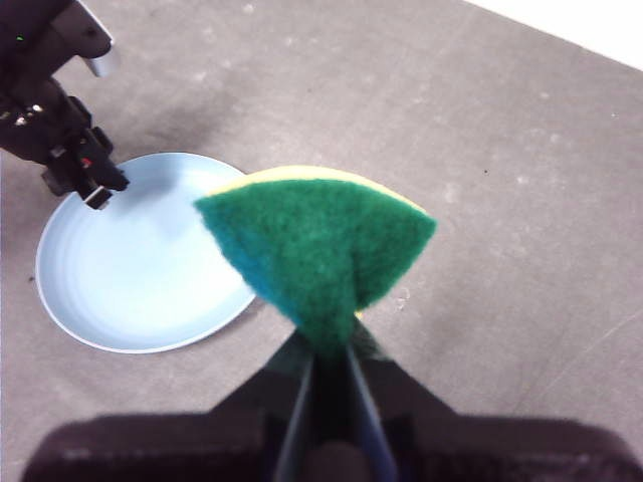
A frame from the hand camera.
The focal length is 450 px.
**When you look at this picture and think about how far things are from the camera, which would you say is nearer, point [389, 31] or point [496, 170]?**
Point [496, 170].

**what is distance of point [403, 326] to the camera**
Estimated at 406 mm.

**Could you estimate how far point [21, 20] is from the camera?**
The depth is 275 mm.

**Work out how far point [4, 32] is from the camera's viewpoint.**
It's 274 mm away.

